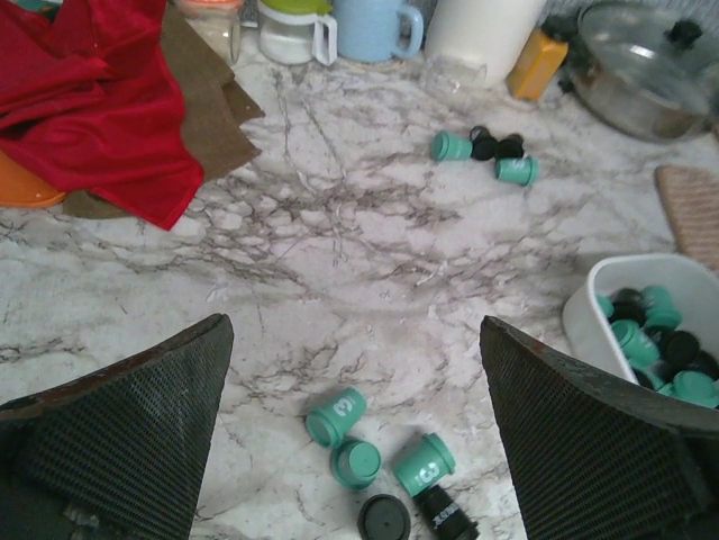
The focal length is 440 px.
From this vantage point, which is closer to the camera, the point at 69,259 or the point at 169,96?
the point at 69,259

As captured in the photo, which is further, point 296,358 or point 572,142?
point 572,142

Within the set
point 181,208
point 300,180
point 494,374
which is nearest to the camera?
point 494,374

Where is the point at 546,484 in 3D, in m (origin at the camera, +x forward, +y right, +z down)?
(0.097, 0.042, 0.047)

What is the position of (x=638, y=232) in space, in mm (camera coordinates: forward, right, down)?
(537, 344, -48)

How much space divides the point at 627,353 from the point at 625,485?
0.41 m

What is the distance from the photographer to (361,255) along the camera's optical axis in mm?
449

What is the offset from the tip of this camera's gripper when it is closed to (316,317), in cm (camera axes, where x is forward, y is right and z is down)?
(25.5, -3.3, 2.4)

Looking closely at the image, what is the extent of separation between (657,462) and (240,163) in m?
0.47

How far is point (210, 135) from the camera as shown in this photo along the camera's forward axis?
0.48m

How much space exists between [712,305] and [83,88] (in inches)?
26.06

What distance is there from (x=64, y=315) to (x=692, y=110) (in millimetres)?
824

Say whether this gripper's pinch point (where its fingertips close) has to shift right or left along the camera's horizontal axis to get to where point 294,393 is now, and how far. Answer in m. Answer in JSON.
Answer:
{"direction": "left", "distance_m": 0.047}

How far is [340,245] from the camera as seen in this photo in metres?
0.45

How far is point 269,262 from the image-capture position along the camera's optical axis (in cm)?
42.5

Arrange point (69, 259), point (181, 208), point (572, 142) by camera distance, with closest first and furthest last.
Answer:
point (69, 259), point (181, 208), point (572, 142)

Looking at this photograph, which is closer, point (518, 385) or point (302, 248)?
point (518, 385)

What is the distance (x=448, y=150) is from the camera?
20.43 inches

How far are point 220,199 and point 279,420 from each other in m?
0.23

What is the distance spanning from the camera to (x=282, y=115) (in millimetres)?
533

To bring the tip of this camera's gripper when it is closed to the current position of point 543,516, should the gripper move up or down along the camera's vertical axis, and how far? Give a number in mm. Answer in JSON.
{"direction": "down", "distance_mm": 38}

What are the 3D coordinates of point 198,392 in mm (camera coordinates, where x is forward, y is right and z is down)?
(120, -44, 33)

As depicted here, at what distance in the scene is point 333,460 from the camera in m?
0.34

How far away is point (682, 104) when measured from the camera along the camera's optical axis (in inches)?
26.90

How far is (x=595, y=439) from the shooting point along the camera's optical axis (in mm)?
76

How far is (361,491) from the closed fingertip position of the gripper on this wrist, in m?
0.24

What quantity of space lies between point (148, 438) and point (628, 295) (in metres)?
0.48
